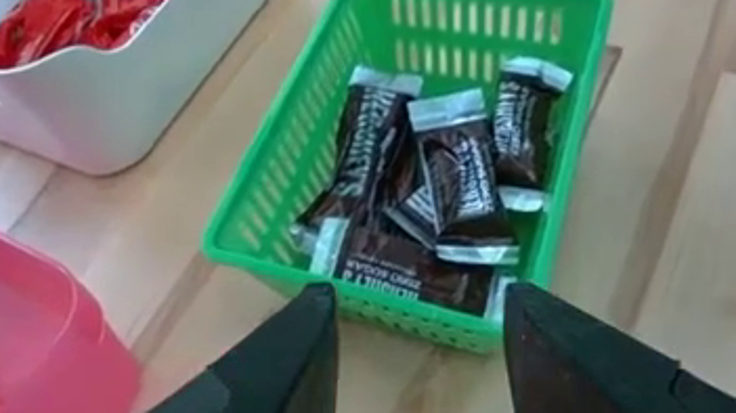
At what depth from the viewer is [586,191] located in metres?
0.281

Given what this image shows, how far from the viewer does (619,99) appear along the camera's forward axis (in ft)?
0.998

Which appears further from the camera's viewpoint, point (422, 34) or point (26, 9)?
point (26, 9)

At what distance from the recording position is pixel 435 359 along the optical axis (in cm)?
25.3

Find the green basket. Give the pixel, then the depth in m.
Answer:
(416,143), 0.277 m

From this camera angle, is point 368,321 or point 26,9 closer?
point 368,321

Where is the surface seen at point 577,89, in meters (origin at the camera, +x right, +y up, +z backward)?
(0.074, 0.042, -0.241)

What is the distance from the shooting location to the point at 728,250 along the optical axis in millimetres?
257

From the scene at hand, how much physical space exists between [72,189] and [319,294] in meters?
0.266

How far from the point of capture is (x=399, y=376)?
25.1 centimetres

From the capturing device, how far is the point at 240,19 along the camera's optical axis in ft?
1.183

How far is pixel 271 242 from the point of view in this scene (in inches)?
10.22

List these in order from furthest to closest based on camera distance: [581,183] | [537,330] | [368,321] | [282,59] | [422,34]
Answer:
[282,59], [422,34], [581,183], [368,321], [537,330]

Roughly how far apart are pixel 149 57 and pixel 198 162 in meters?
0.053

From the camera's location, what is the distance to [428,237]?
26.0 cm

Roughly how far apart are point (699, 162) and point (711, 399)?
0.780ft

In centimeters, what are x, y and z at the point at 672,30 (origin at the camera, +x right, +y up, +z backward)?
(14.4, 8.4, -32.1)

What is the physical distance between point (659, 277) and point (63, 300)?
22.4cm
